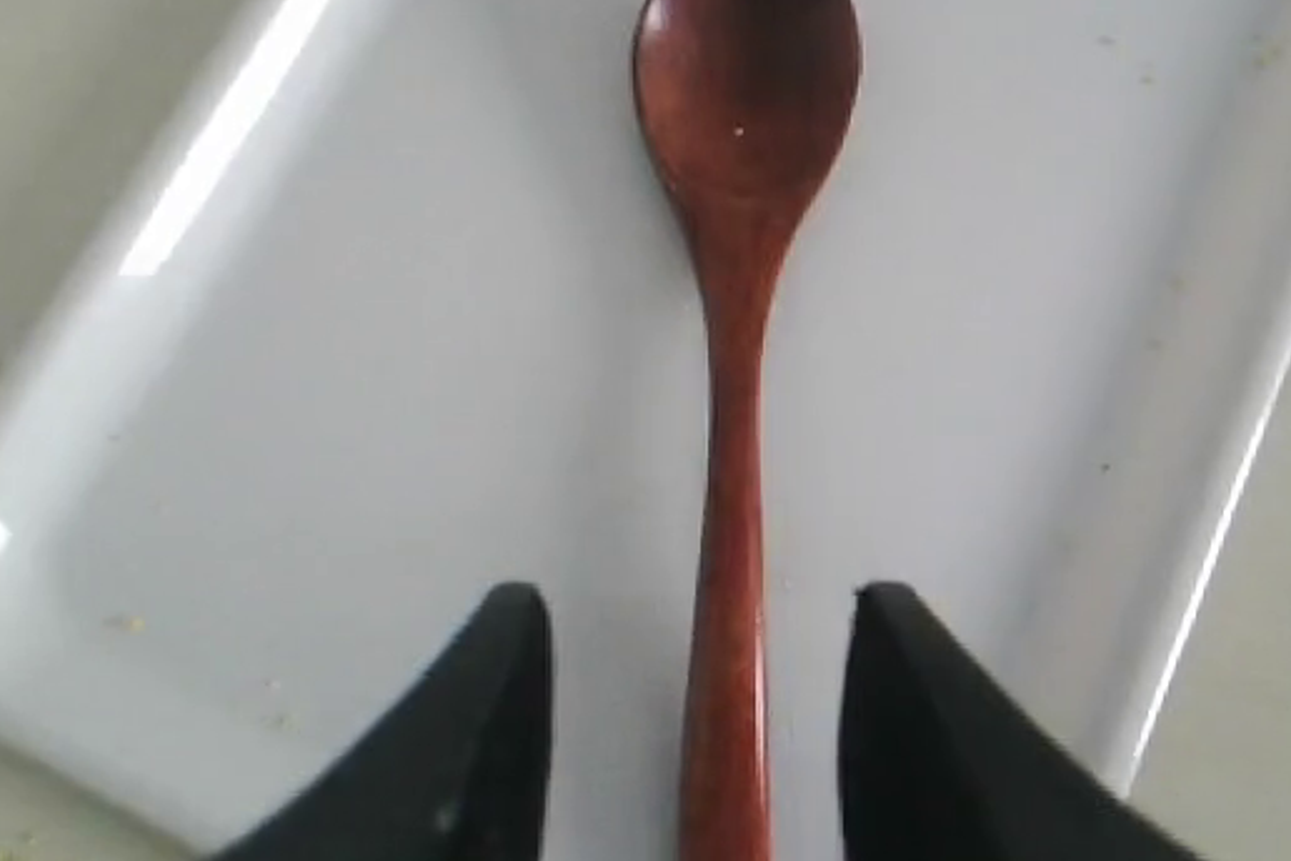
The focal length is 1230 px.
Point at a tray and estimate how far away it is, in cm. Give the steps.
Pixel: (369, 369)
Edges: (179, 114), (1226, 519)
Apparent size = √((1226 − 179)² + (519 − 114)²) = 1123 px
Actual size ≈ 19.7 cm
Depth = focal length × actual size ÷ apparent size = 1230 × 19.7 ÷ 1123 = 21.6 cm
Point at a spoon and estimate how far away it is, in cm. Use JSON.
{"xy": [746, 51], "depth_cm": 22.3}
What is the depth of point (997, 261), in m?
0.228
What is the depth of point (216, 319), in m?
0.221
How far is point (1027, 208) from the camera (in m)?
0.231
